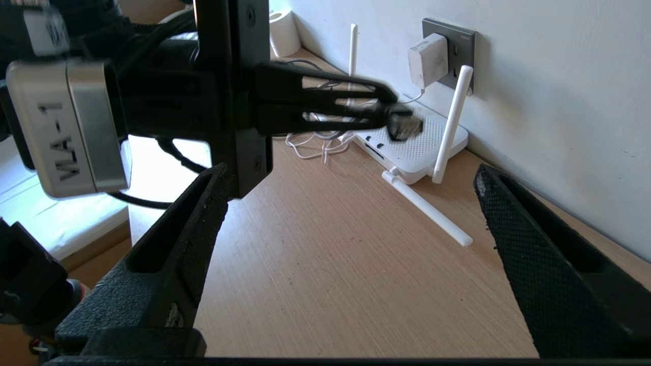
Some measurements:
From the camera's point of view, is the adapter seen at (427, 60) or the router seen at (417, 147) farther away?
The router.
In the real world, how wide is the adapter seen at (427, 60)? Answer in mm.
52 millimeters.
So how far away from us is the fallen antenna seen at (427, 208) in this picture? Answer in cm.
43.6 centimeters.
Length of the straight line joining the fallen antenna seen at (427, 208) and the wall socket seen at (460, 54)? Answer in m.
0.203 meters.
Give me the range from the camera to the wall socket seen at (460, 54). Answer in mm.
415 millimeters.
